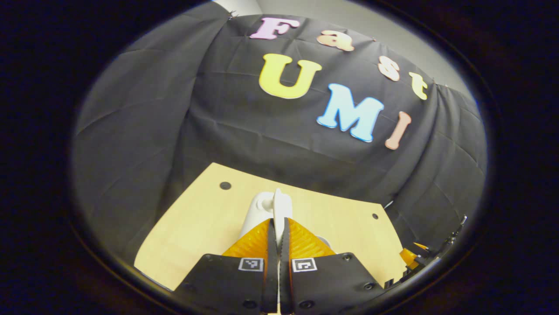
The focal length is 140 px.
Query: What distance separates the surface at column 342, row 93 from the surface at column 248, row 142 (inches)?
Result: ~28.0 inches
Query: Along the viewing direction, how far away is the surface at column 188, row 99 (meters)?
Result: ~0.797 meters
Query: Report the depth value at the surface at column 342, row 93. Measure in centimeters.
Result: ~71.4 centimeters
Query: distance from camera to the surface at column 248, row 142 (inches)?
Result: ~35.2 inches
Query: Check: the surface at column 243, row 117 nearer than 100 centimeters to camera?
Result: Yes
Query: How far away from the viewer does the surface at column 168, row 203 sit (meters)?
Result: ~0.845 meters
